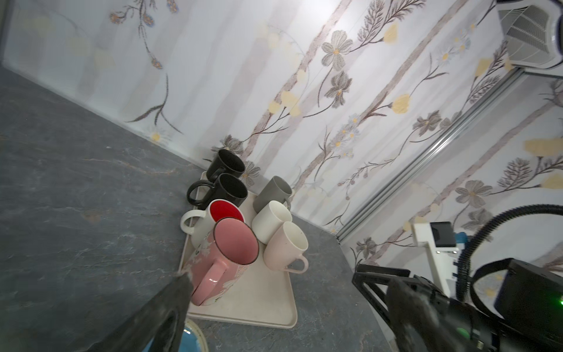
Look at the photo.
> How far and in which direction is the mug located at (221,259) from the gripper's fingertips? Give it as x, y, z in centimetres using camera axes x forward, y left, z up.
(18.8, 9.5, -6.4)
